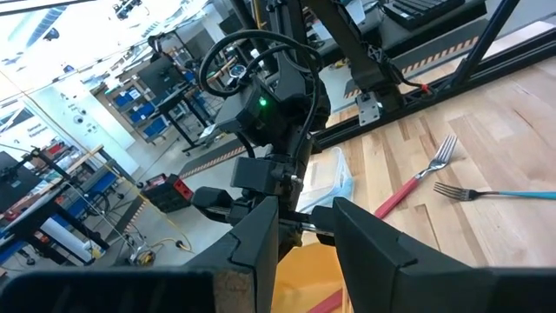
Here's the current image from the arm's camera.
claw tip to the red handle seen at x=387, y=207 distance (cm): 39.1
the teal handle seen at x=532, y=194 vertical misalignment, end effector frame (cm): 10.4 down
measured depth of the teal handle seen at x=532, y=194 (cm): 34.7
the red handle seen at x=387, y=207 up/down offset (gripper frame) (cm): 17.5 down
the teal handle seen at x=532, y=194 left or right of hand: right
